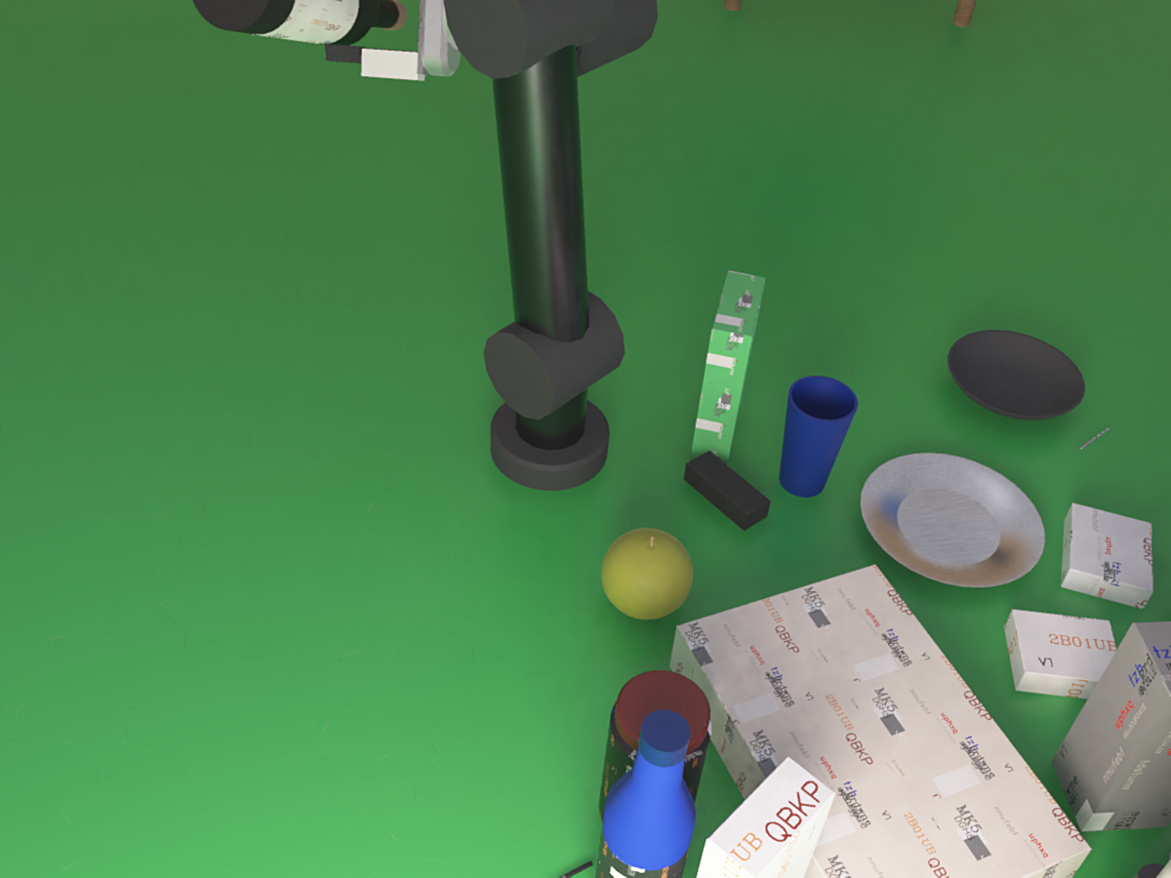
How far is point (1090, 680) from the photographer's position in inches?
41.42

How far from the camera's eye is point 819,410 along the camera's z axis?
1212 mm

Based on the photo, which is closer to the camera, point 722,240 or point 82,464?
point 82,464

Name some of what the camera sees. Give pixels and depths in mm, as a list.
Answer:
- plate (952,520): 1211 mm

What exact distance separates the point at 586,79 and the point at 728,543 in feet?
3.003

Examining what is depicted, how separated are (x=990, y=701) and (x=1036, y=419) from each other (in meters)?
0.361

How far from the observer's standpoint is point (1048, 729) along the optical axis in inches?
41.15

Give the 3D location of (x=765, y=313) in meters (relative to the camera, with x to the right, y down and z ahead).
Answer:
(0.209, -0.146, 1.440)

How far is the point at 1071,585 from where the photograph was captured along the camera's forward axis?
3.792ft

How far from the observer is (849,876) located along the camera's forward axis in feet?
2.871

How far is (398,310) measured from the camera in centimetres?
140.2

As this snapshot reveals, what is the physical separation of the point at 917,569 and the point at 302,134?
1012 millimetres

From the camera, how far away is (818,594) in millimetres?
1061

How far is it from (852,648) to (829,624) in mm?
28

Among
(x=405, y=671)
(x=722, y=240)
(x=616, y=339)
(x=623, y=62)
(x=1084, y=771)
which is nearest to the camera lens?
(x=1084, y=771)

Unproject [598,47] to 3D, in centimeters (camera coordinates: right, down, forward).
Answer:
(1.1, -32.8, 103.8)

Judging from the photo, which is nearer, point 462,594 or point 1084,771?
point 1084,771

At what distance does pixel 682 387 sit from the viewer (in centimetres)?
133.6
